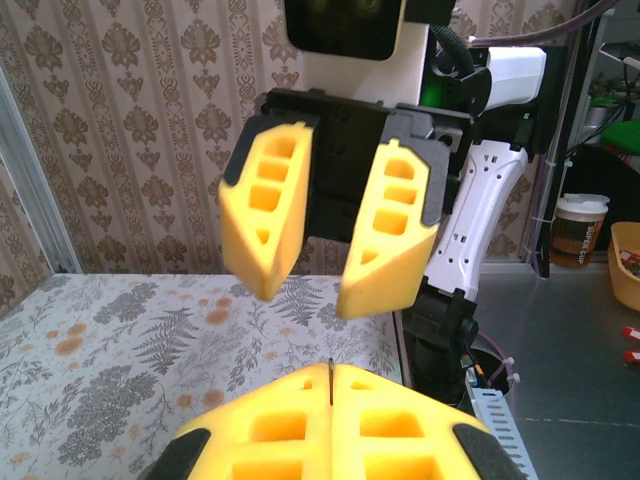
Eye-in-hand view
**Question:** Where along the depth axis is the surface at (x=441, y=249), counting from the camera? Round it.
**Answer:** 48 centimetres

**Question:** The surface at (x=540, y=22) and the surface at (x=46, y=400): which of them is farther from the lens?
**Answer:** the surface at (x=540, y=22)

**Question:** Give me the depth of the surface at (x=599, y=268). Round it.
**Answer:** 77 centimetres

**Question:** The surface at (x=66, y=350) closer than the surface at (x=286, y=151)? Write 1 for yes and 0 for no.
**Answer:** 0

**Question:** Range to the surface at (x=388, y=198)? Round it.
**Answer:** 13 centimetres

